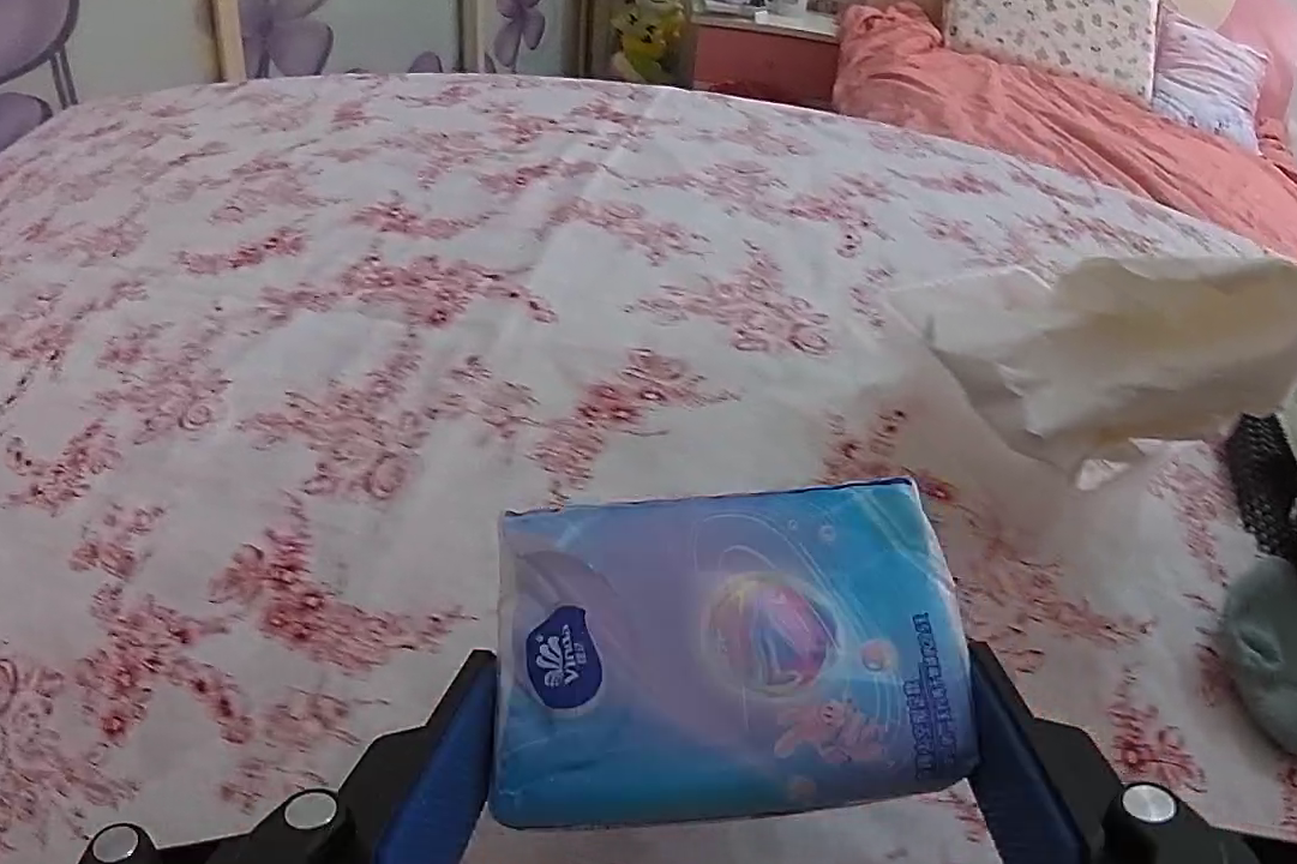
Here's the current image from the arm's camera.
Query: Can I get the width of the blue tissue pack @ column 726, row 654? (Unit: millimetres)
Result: 70 mm.
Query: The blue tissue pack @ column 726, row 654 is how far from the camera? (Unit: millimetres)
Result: 106 mm.
